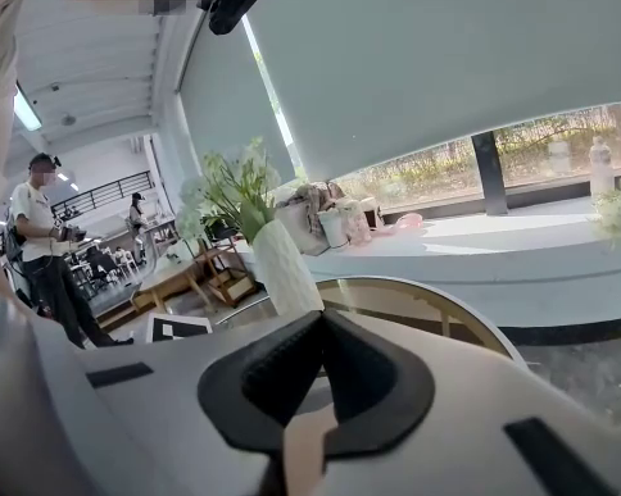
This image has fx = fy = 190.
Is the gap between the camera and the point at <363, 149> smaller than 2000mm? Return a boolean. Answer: true
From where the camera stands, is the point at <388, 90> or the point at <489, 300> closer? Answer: point at <489, 300>
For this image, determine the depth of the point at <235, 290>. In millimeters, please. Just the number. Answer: 1658
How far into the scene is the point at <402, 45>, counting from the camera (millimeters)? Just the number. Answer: 401
